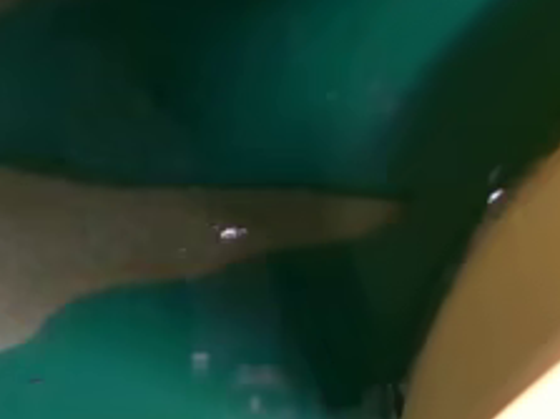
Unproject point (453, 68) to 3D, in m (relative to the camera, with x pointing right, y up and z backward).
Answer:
(0.014, 0.012, -0.066)

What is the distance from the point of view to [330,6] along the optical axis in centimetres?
6.0

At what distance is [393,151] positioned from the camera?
72mm

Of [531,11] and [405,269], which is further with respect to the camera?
[405,269]

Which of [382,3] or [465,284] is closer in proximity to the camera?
[382,3]

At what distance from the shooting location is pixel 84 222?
2.85 inches

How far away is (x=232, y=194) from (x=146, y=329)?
0.069ft

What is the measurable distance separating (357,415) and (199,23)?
6.2 cm

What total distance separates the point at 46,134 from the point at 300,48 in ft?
0.07

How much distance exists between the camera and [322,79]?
2.56 inches

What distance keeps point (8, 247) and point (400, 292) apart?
39 millimetres

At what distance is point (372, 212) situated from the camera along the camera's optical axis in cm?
7.7

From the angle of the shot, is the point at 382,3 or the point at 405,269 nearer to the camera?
the point at 382,3

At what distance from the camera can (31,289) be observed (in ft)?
0.26

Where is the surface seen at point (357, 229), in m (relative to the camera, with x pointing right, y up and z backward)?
(0.008, -0.002, -0.079)

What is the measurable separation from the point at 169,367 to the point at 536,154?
0.150 ft

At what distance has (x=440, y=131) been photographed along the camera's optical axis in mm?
71

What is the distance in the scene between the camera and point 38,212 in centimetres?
7.0

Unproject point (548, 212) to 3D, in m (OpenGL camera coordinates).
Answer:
(0.025, 0.000, -0.073)

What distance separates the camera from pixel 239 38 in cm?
6.0
